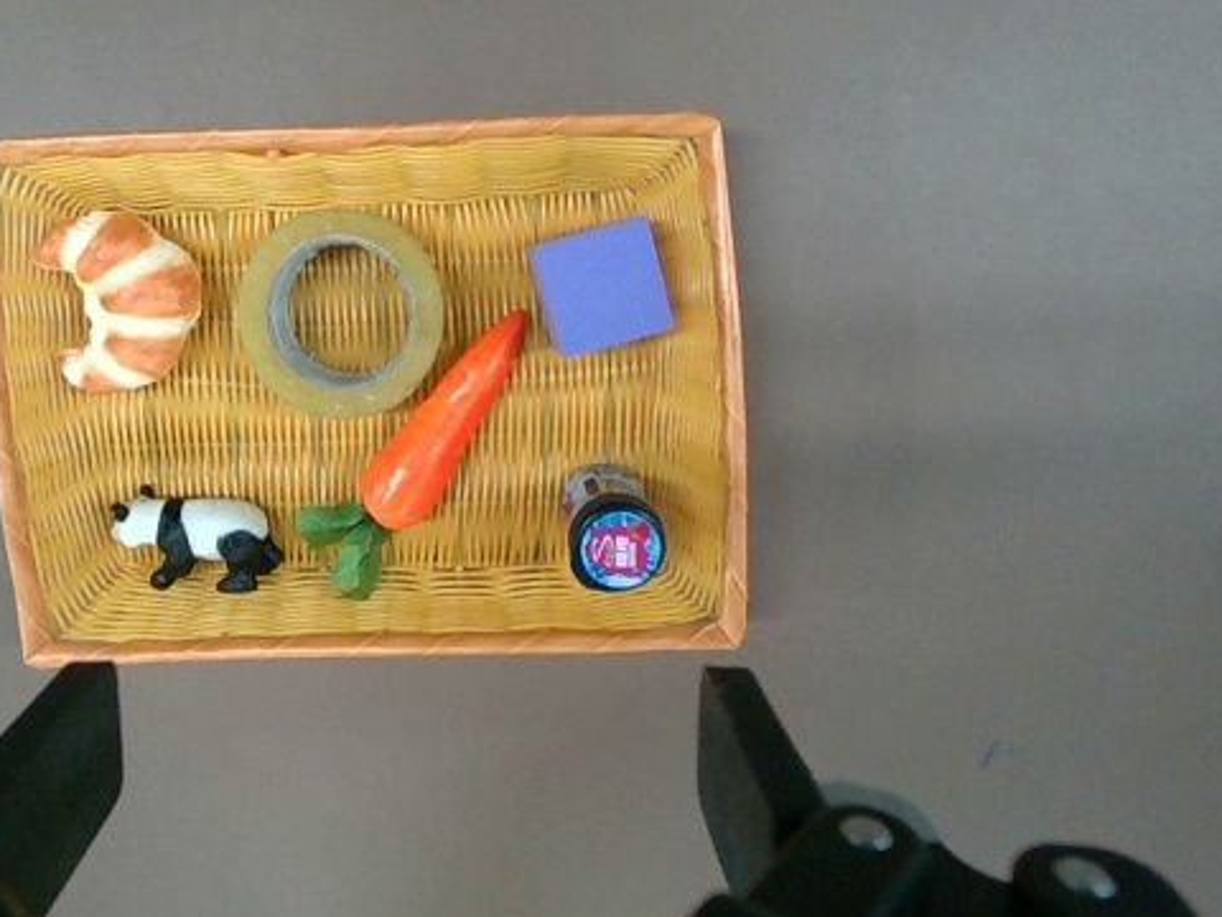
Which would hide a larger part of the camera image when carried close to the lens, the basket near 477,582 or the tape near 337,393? The basket
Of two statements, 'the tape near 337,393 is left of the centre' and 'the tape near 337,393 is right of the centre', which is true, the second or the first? The first
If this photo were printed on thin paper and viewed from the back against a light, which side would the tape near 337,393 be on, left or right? Right
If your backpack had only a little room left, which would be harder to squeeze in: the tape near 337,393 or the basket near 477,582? The basket
